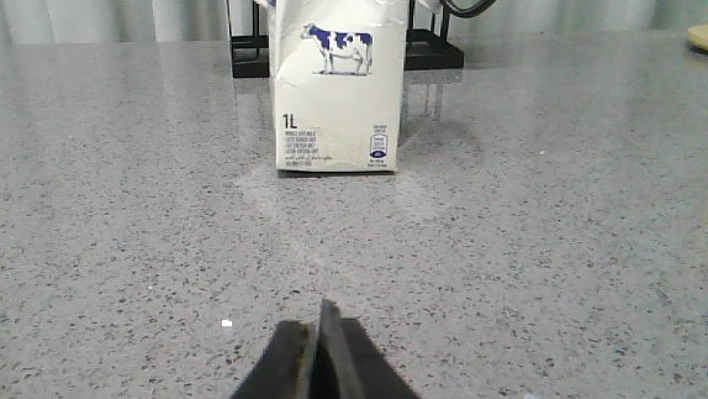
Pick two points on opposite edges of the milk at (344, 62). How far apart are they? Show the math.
Actual size ≈ 7.4 cm
Edges: (269, 62), (403, 62)
Size in the image = 403 − 269 = 134 px
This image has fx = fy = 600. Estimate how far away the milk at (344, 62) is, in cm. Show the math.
Depth = focal length × actual size ÷ size in the image = 600 × 7.4 ÷ 134 = 33.1 cm
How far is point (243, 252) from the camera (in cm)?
28.5
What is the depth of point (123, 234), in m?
0.302
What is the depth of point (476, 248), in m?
0.286
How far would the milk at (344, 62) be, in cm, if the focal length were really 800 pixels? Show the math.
Depth = focal length × actual size ÷ size in the image = 800 × 7.4 ÷ 134 = 44.2 cm
